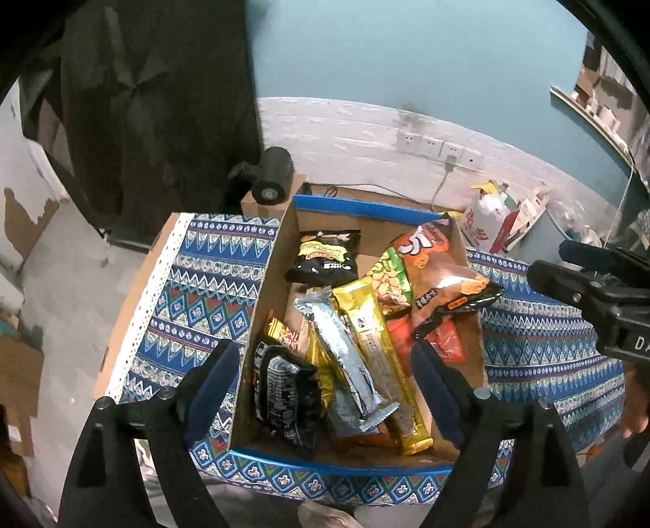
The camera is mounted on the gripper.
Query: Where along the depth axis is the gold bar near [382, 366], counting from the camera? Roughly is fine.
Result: about 23 cm
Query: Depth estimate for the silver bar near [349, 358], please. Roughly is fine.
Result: about 23 cm
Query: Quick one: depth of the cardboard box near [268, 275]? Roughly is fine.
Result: about 26 cm
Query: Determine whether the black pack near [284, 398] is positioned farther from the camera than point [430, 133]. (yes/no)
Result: no
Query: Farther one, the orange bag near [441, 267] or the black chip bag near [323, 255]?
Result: the black chip bag
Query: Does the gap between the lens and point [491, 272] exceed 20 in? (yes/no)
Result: no
